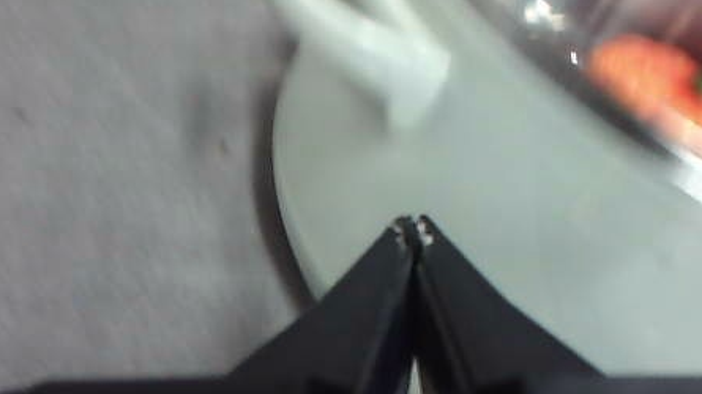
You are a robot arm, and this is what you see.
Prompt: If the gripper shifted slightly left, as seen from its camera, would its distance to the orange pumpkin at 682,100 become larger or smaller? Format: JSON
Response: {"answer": "larger"}

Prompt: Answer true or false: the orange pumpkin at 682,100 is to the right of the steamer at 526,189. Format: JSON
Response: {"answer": "true"}

